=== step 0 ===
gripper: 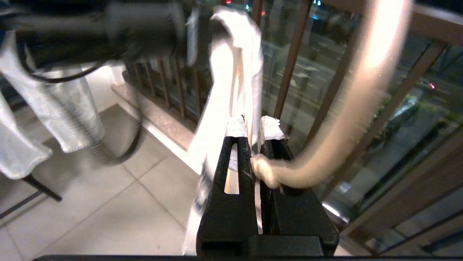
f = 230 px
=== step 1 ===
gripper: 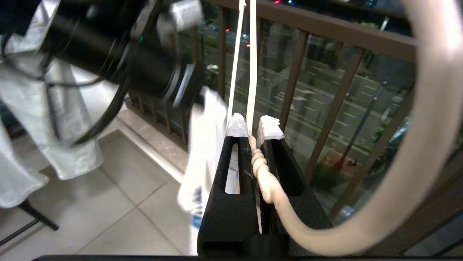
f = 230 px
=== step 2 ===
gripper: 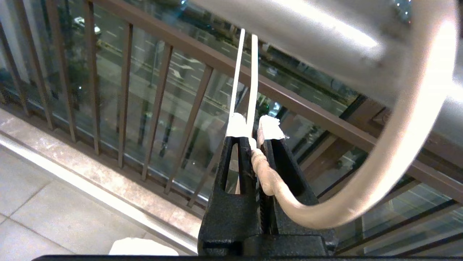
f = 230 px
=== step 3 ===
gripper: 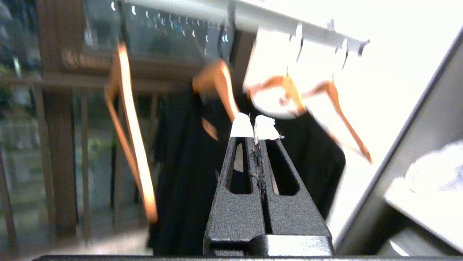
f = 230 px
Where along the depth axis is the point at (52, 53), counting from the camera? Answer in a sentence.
The point at (52, 53) appears at a camera distance of 757 mm.

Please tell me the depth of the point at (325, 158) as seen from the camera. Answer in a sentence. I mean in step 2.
The z-distance from the camera to the point at (325, 158) is 667 mm.

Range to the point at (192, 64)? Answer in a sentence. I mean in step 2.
The estimated depth of the point at (192, 64) from the camera is 650 mm.

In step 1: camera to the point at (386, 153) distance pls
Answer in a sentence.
Seen from the camera, the point at (386, 153) lies at a depth of 557 mm.

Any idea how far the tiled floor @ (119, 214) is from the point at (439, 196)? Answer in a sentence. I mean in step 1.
The straight-line distance between the tiled floor @ (119, 214) and the point at (439, 196) is 1423 mm.

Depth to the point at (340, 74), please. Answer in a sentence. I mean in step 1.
The depth of the point at (340, 74) is 536 mm.

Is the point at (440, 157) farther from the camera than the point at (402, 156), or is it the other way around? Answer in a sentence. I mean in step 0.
For the point at (440, 157) versus the point at (402, 156), the deeper object is the point at (402, 156).

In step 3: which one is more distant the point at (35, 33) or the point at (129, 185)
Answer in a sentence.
From the camera's viewpoint, the farther of the point at (35, 33) and the point at (129, 185) is the point at (129, 185).

